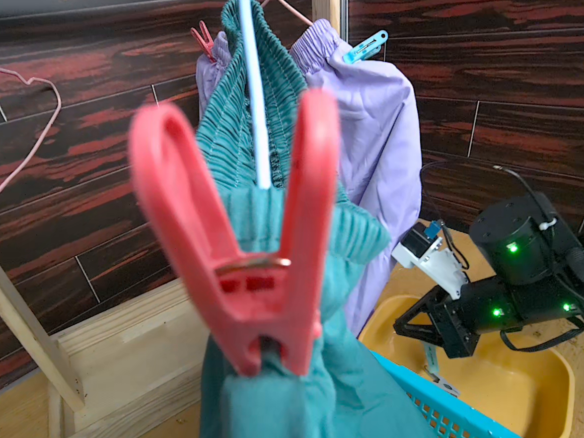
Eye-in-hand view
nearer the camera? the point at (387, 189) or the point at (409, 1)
Closer: the point at (387, 189)

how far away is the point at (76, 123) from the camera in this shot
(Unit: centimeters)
About 52.1 centimetres from the camera.

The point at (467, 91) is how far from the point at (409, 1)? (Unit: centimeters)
Best guess: 21.0 centimetres.

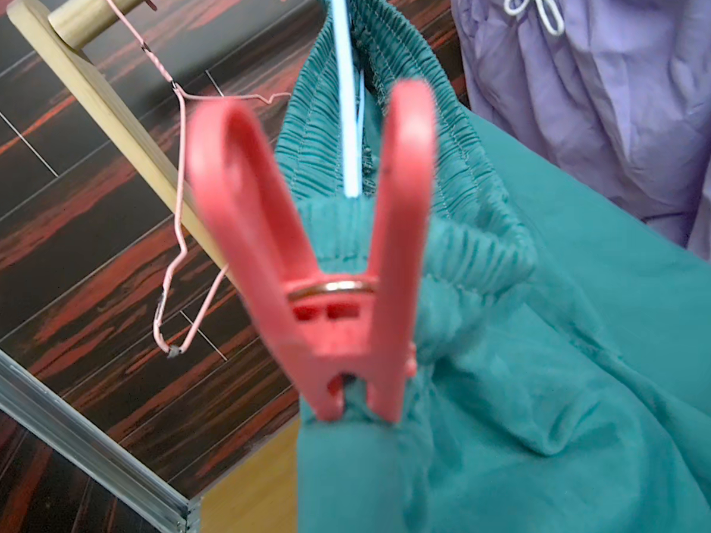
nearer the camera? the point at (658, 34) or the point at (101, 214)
Closer: the point at (658, 34)

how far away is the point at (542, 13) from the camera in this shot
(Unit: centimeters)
About 37.7 centimetres from the camera.

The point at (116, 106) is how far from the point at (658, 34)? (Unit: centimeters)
Best guess: 44.3 centimetres.

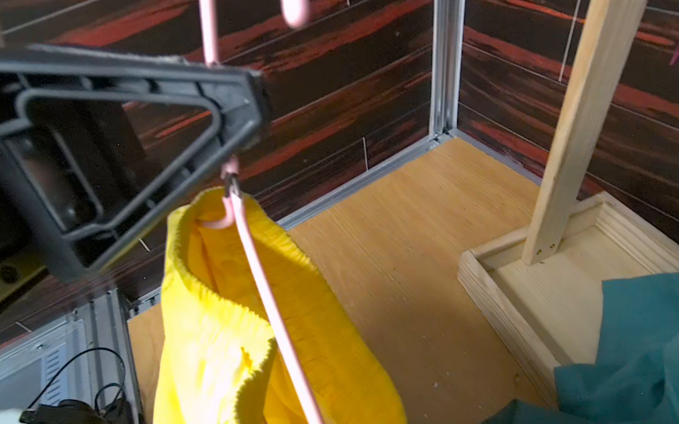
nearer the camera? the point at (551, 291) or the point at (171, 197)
Closer: the point at (171, 197)

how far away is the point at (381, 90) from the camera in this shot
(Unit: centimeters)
About 74.5 centimetres from the camera.

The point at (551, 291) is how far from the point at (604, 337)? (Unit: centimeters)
Best guess: 8.1 centimetres.

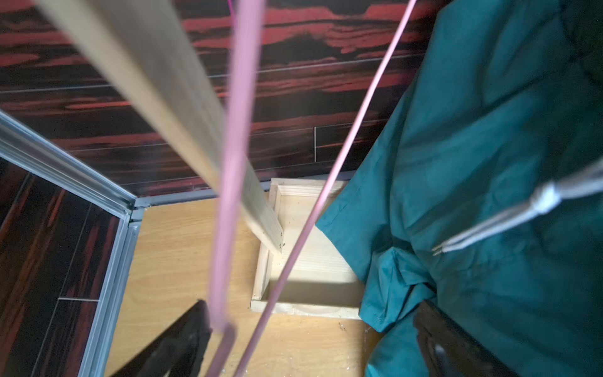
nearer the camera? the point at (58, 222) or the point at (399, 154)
Closer: the point at (399, 154)

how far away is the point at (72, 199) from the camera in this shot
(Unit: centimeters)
About 40.4 centimetres from the camera.

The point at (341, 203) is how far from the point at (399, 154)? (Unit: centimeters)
Best guess: 14.7 centimetres.

